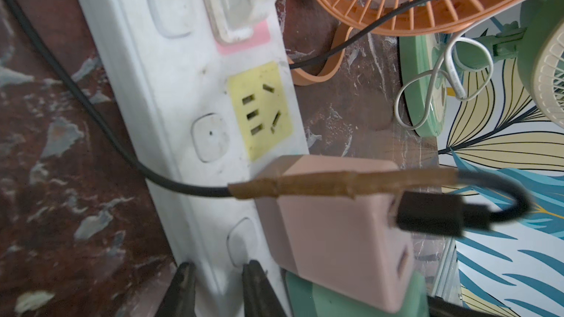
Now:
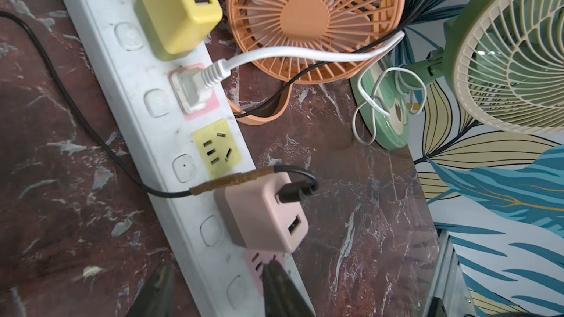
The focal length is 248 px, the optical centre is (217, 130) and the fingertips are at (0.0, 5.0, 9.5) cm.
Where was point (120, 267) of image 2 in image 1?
[88, 290]
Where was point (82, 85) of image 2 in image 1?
out of view
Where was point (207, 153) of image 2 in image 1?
[246, 116]
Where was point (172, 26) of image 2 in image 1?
out of view
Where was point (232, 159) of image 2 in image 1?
[280, 129]
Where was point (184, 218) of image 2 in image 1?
[205, 224]
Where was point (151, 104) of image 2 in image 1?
[161, 9]
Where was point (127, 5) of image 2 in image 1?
out of view
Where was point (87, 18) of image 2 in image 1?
out of view
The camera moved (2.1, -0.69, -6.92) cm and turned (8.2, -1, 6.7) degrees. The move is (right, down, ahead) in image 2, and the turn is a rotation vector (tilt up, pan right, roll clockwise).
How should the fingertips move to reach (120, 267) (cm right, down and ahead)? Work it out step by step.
In image 1: (88, 290)
Lens distortion: small
With the camera's turn undone = (88, 290) rotated by (-8.2, 1, -6.7) degrees = (102, 360)
Disparity in y = 360 − 267 = 93 px
Pixels from centre = 360 − 130 = 230 px
Depth = (focal length × move down − pixels from centre × move ahead) / disparity = (248 × (-0.69) − 230 × (-6.92)) / 93 = (-171.12 − (-1591.6)) / 93 = 1420.48 / 93 = 15.3 cm
Right of the camera ≈ -6.0 cm
Down from the camera ≈ 7.9 cm
Offset = (right, down, depth) − fingertips = (-6.0, 7.9, 15.3) − (0.0, 5.0, 9.5) = (-6.0, 2.9, 5.8) cm
If I closed now, would that point be between the fingertips? no
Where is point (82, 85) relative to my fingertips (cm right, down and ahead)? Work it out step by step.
In image 1: out of view, so can't triangulate
Depth ≈ 16.0 cm
Right of the camera ≈ -8.7 cm
Down from the camera ≈ -2.7 cm
Offset = (right, down, depth) − fingertips = (-8.7, -2.7, 16.0) − (0.0, 5.0, 9.5) = (-8.7, -7.7, 6.5) cm
If I closed now, would that point be between the fingertips? no
